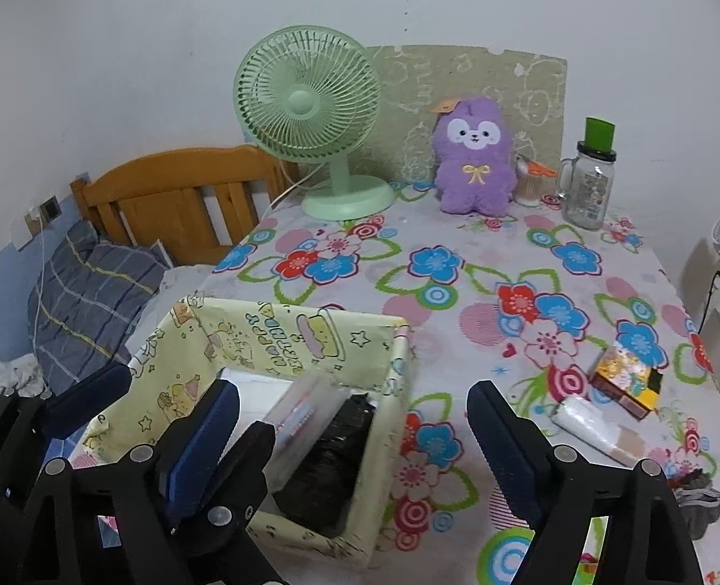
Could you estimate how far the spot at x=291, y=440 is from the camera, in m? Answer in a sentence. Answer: The spot at x=291, y=440 is at a depth of 0.209 m.
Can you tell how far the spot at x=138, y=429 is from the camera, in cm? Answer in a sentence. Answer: The distance from the camera to the spot at x=138, y=429 is 20.2 cm.
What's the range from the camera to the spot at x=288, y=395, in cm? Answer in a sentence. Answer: The spot at x=288, y=395 has a depth from the camera of 23.2 cm.
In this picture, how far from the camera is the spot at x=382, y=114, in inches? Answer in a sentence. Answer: The camera is separated from the spot at x=382, y=114 by 23.5 in.
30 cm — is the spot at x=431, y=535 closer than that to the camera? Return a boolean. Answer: True
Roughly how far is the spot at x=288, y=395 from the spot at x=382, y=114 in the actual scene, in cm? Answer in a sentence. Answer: Taking depth into account, the spot at x=288, y=395 and the spot at x=382, y=114 are 57.2 cm apart.
